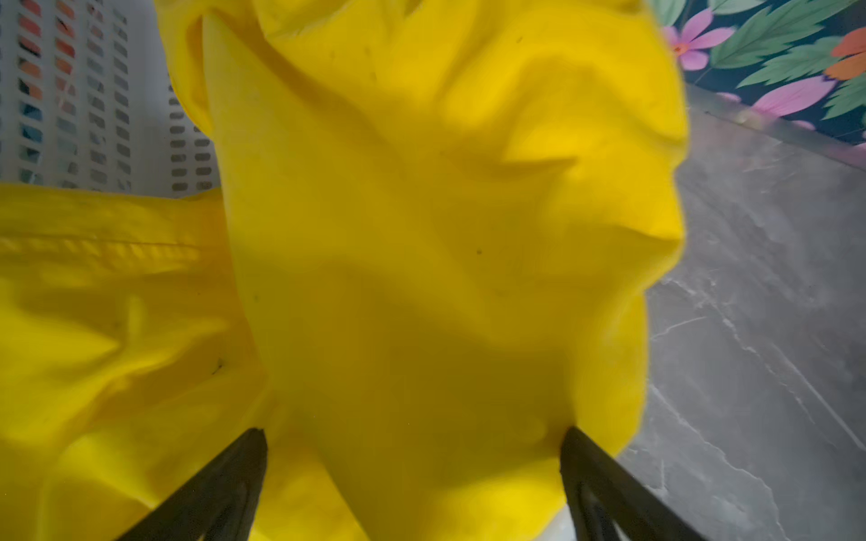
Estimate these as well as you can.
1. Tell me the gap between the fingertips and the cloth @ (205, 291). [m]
0.132 m
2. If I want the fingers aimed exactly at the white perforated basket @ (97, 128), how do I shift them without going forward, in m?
left 0.184 m / up 0.080 m
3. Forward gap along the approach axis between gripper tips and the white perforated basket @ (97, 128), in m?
0.136 m
